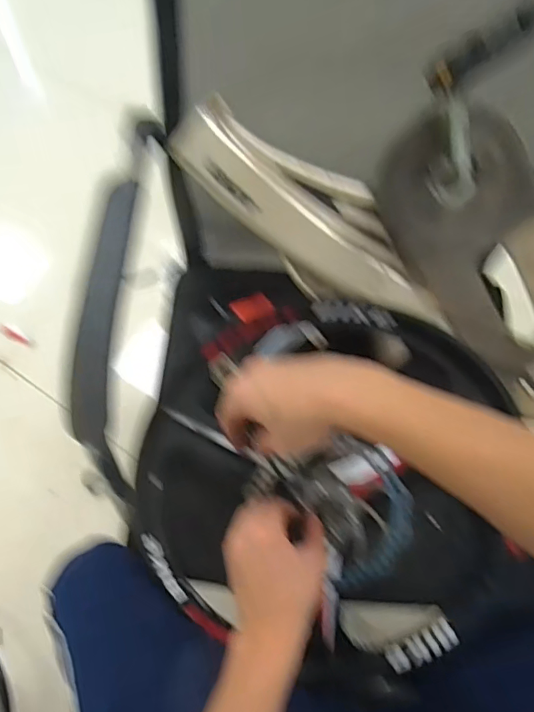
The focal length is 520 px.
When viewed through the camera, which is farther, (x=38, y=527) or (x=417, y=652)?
(x=38, y=527)

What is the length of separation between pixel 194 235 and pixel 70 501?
0.645 m

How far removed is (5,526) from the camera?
995mm

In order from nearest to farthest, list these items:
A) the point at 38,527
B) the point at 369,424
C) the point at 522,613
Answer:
the point at 369,424
the point at 522,613
the point at 38,527

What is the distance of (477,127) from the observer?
544mm

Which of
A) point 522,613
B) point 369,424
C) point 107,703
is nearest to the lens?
point 369,424

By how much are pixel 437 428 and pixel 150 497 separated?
13.53 inches

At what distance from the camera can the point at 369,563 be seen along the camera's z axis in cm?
50.1

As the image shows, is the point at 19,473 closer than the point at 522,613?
No

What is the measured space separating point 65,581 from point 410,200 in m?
0.552

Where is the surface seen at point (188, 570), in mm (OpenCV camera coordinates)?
(-90, 244, 560)

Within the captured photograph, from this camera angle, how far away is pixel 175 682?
49.9cm

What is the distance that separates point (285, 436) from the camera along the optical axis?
0.391m

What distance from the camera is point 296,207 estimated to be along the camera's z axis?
0.587 metres

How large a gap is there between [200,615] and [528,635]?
13.27 inches

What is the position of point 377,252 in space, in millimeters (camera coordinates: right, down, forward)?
(115, -108, 584)

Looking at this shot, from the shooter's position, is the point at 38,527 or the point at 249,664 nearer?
the point at 249,664

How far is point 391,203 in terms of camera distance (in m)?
0.573

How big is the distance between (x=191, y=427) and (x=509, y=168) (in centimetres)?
41.0

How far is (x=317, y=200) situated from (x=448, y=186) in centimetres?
12.9

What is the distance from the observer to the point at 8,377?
1154 mm

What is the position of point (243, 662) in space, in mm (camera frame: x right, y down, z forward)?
(-18, 240, 382)

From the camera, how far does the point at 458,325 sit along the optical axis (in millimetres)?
575
